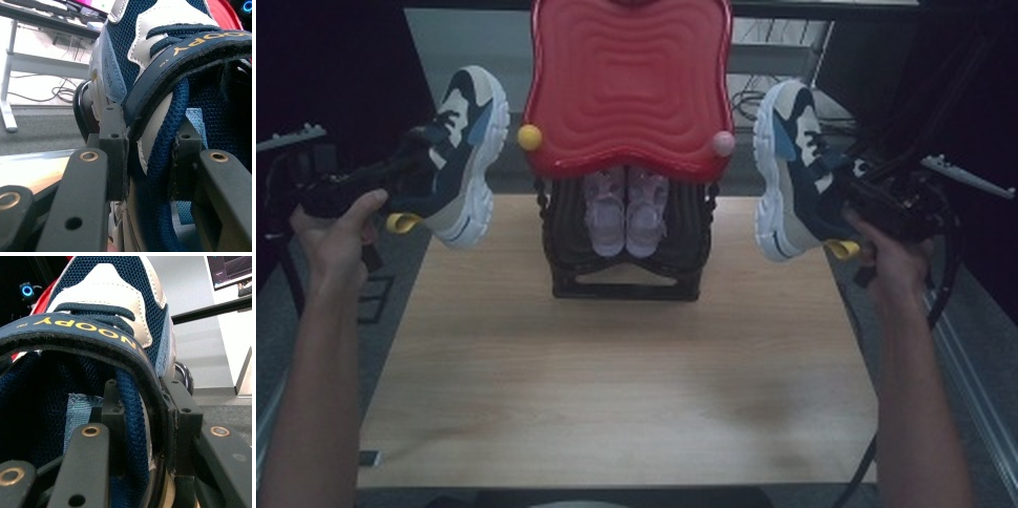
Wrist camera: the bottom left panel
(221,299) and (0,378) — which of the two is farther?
(221,299)

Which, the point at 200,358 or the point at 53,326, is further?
the point at 200,358

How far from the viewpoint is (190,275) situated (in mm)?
1470

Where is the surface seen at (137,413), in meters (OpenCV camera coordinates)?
(0.004, 0.011, 0.080)

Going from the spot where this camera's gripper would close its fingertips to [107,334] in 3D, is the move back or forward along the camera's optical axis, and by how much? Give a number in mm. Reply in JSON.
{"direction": "back", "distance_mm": 31}

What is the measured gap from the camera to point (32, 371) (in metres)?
0.101

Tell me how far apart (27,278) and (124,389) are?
158.6cm

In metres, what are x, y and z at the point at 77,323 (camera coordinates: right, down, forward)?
(-0.017, -0.021, 0.081)

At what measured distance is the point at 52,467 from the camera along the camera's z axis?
2.61 inches

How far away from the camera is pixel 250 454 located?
62mm

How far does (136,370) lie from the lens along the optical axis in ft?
0.274

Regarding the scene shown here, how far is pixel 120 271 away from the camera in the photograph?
15.6cm

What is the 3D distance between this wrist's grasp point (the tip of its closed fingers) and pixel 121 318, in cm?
4.1

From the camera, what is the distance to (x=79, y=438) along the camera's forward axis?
0.221 ft

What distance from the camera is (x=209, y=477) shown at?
0.220ft

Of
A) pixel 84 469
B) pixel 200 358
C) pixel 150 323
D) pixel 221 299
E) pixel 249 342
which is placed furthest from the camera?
pixel 249 342

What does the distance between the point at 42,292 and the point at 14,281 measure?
16.9cm

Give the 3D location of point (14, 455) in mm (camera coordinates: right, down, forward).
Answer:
(-52, 34, 104)

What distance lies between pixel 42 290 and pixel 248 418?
1.543 meters

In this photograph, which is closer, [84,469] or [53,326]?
[84,469]

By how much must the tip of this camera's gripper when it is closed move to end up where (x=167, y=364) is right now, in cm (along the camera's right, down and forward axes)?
(1.9, -1.7, 3.0)

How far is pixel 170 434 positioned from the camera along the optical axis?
0.080 metres

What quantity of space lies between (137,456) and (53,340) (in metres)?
0.049

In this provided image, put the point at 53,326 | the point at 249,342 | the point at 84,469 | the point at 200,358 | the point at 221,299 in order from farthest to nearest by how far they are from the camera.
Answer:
the point at 249,342 → the point at 200,358 → the point at 221,299 → the point at 53,326 → the point at 84,469

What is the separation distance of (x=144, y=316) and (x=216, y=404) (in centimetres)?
172.1

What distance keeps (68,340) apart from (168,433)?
0.157 feet

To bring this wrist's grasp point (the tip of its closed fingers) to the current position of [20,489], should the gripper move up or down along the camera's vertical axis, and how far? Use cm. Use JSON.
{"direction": "down", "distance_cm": 1.8}
